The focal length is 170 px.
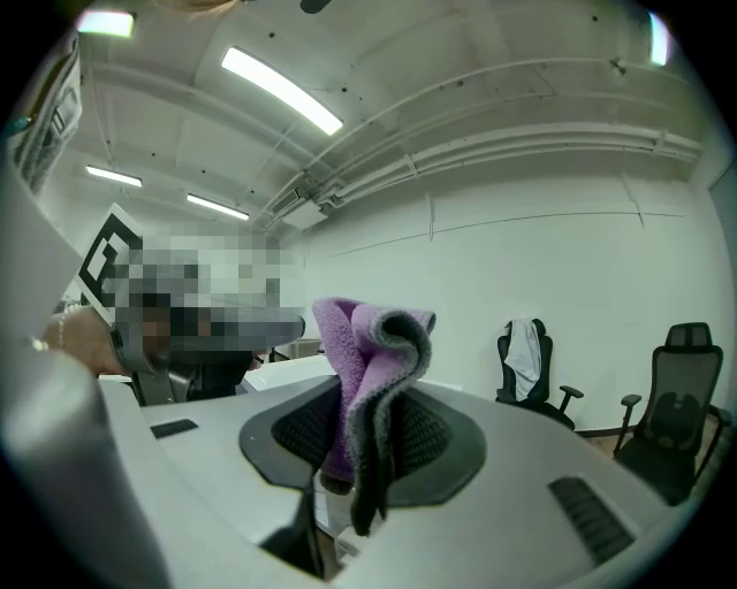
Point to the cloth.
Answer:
(366, 346)

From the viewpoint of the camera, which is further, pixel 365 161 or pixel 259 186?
pixel 259 186

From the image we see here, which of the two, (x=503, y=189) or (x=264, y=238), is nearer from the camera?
(x=503, y=189)

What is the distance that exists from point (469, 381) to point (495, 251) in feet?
4.374

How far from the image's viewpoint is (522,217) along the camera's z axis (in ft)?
4.416

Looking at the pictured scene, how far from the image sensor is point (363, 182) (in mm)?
1968

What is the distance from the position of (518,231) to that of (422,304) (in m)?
1.284

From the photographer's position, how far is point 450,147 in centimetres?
130.3

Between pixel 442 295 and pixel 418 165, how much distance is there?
4.864 feet

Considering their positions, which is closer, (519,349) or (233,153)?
(519,349)

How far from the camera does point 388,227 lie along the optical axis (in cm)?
236.1

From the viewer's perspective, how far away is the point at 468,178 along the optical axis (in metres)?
1.747

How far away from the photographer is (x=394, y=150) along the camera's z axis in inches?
83.41

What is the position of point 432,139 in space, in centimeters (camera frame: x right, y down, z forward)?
(86.3, -209.9, 184.8)

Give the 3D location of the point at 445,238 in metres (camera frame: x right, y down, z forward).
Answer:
(0.864, -0.615, 1.845)

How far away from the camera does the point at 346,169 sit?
2229 mm

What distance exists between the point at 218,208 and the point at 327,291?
8.455 ft

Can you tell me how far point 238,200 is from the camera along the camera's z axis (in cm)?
288.4
